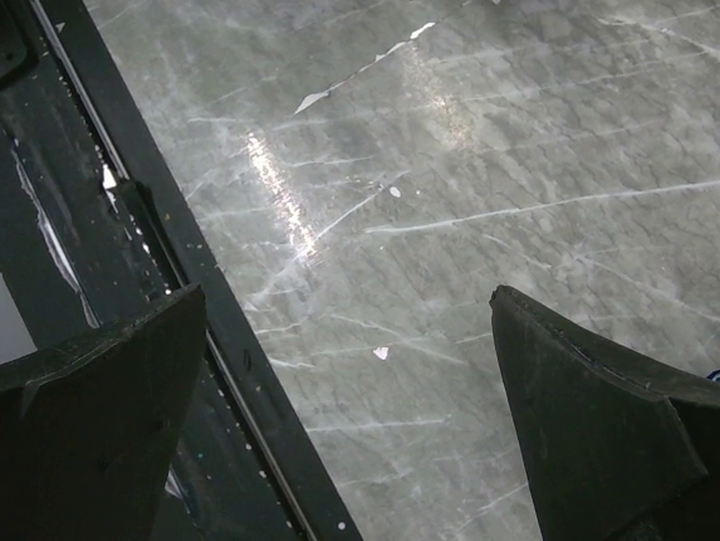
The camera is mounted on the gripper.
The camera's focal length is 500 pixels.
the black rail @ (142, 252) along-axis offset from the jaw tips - 13.9 cm
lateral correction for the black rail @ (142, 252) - Left
